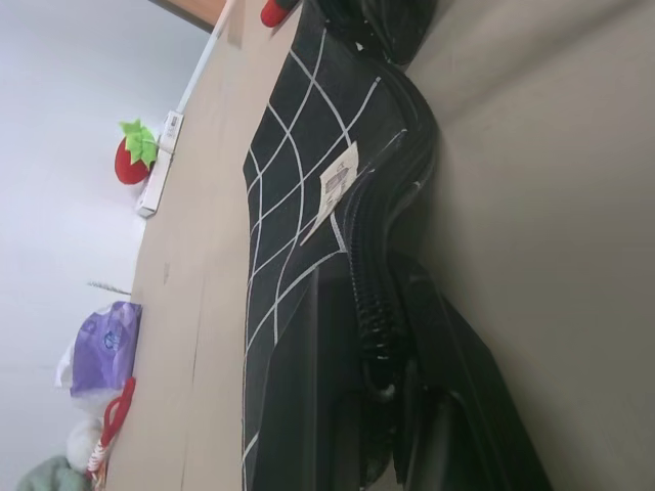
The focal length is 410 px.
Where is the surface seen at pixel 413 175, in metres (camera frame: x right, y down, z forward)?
(0.024, -0.020, 0.112)

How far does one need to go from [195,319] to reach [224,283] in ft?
0.205

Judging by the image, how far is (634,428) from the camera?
0.070 metres

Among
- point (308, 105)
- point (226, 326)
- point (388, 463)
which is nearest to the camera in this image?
point (388, 463)

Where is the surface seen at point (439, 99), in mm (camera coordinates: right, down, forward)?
(39, -51, 138)

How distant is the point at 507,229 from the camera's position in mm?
102

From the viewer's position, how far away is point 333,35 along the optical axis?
174mm

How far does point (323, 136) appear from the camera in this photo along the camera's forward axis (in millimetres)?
170

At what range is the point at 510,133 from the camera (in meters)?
0.111

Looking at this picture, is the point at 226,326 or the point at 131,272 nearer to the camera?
the point at 226,326

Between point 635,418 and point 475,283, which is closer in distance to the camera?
point 635,418

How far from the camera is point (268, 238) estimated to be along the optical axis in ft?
0.633

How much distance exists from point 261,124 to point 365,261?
18.9 cm

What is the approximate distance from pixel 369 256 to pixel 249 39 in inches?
17.94

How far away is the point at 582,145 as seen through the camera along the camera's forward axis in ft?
0.309

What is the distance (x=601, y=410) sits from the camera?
0.243ft

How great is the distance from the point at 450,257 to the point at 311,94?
11.2 centimetres
